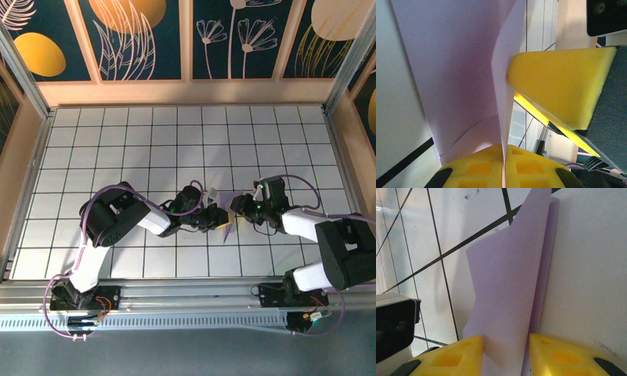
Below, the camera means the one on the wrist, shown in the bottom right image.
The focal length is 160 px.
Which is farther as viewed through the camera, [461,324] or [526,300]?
[461,324]

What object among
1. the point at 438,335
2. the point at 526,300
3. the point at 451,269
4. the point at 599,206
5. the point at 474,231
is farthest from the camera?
the point at 438,335

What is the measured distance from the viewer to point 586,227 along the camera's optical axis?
72 millimetres

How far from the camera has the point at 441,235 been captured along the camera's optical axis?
0.532 feet

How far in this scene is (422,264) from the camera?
209 millimetres

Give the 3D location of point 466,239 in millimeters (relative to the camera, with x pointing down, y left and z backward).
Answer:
(-36, 29, -134)

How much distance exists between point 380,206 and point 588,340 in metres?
0.417

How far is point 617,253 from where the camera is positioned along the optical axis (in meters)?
0.065

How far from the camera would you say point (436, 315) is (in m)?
0.199

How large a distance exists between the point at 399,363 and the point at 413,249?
150 millimetres

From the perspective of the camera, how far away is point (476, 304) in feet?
0.427

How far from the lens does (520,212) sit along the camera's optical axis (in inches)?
3.40

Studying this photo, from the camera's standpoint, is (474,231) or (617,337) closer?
(617,337)

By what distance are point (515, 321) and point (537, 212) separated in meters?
0.062

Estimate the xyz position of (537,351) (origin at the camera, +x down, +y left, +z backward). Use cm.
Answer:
(3.1, -1.6, -7.1)

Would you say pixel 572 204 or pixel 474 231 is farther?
pixel 474 231

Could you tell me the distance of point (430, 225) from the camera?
6.94 inches

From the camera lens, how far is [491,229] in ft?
0.370

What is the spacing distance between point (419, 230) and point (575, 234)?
19.1cm

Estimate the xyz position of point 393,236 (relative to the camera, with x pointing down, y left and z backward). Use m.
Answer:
(-0.081, 0.192, -0.282)

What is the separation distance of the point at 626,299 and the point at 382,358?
0.509 ft

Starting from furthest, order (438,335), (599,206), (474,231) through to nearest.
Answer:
(438,335)
(474,231)
(599,206)

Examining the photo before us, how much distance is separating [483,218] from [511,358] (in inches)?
3.89
